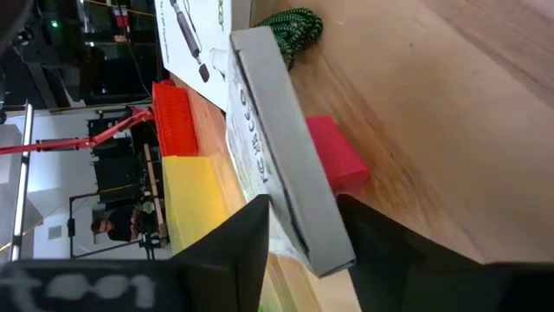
Who's closer to the camera, the spot at [79, 40] or the pink cube at [337, 156]? The pink cube at [337, 156].
If you stretched a string from the spot at [344, 43] straight to the pink cube at [337, 156], how long would it be? Approximately 0.056 m.
Which of the spot at [19, 233] or the spot at [354, 244] is the shorter distance from the camera? The spot at [354, 244].
Work out which of the spot at [464, 16] and the spot at [86, 197] is closer to the camera. The spot at [464, 16].
How far away from the viewer does the spot at [115, 217] sit? Approximately 3.622 m.
Estimate depth: the spot at [344, 43]. Approximately 0.137 m.
What distance is there between the spot at [86, 197] and the spot at [79, 40]? Approximately 4.122 m.
